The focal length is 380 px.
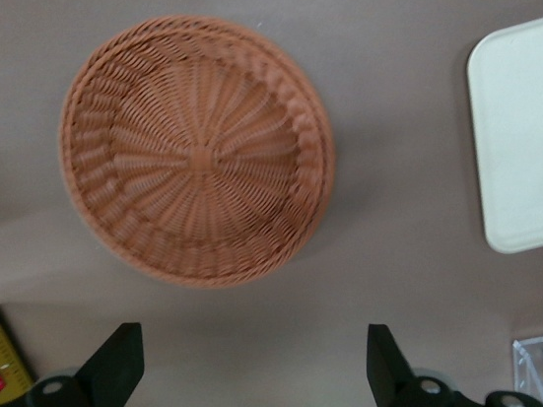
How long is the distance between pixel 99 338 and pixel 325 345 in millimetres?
327

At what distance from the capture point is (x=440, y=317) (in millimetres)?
521

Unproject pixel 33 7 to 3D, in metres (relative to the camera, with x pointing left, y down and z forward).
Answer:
(0.255, -0.210, 0.420)

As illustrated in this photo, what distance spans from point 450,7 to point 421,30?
0.036 meters

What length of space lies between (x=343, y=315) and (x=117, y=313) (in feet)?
1.037

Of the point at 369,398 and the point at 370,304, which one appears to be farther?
the point at 369,398

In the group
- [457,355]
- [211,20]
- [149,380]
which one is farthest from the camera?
[149,380]

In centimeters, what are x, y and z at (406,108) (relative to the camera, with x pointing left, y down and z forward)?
(-15.5, -10.9, 43.3)

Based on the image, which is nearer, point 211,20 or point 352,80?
point 211,20

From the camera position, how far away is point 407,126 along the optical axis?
1.443 feet

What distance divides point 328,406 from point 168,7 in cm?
58.3

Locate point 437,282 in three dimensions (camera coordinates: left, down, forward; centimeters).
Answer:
(-22.3, 10.6, 50.3)

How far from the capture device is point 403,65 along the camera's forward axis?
41.9 centimetres

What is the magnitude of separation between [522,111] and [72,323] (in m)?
0.647

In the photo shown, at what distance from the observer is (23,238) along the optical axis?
51.1 cm

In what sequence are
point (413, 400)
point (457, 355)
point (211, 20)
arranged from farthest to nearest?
point (457, 355) → point (211, 20) → point (413, 400)

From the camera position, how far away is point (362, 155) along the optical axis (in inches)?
17.82

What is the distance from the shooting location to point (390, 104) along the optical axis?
43.3cm

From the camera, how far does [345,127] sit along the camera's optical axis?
44.3cm

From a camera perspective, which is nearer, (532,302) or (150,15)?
(150,15)

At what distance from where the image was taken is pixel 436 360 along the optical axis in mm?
543

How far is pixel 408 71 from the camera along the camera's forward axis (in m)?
0.420

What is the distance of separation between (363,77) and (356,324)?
0.329 metres
